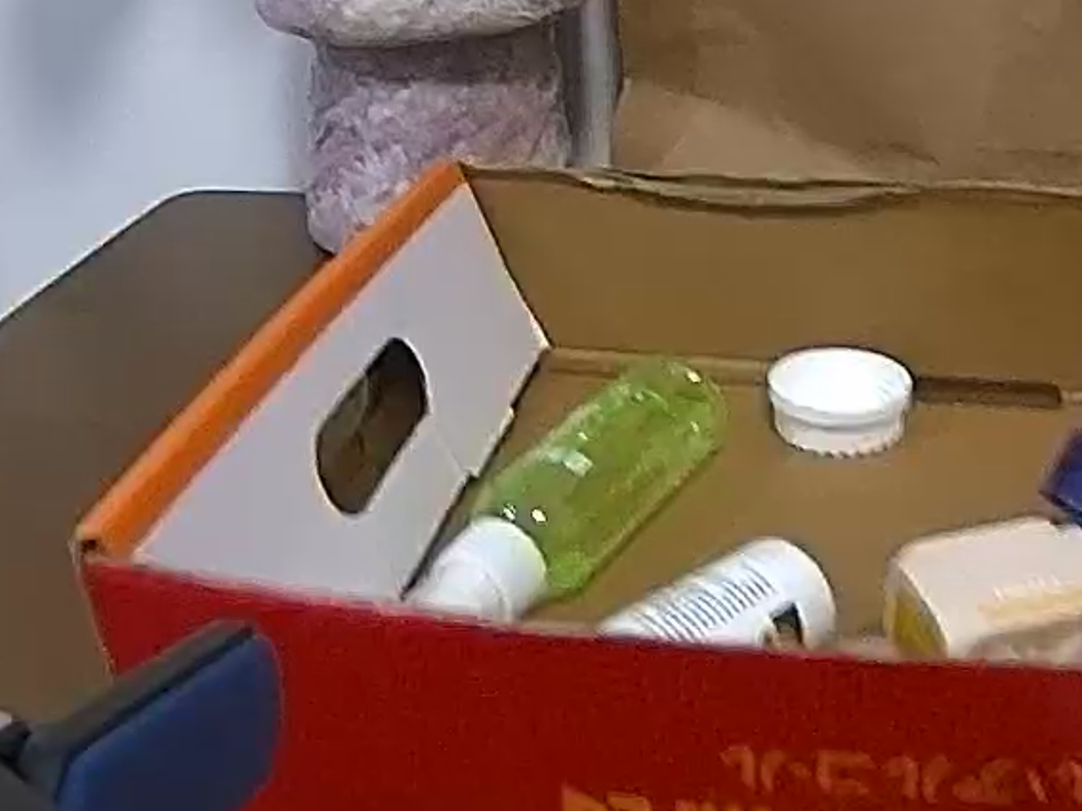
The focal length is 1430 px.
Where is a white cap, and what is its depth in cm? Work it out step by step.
Position in the image: (842, 395)
Edges: (768, 402), (913, 402)
Apparent size = 913 - 768 = 145 px
Real size ≈ 4.2 cm
Distance from the camera = focal length × real size / apparent size = 1430 × 4.2 / 145 = 41.4 cm
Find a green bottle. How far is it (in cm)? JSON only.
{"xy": [603, 472], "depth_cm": 34.6}
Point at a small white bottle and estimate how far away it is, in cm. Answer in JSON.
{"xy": [728, 596], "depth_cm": 29.6}
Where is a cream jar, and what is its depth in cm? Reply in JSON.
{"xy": [1014, 590], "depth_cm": 27.4}
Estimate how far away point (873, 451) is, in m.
0.410
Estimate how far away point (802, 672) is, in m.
0.214
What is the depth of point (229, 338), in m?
0.486
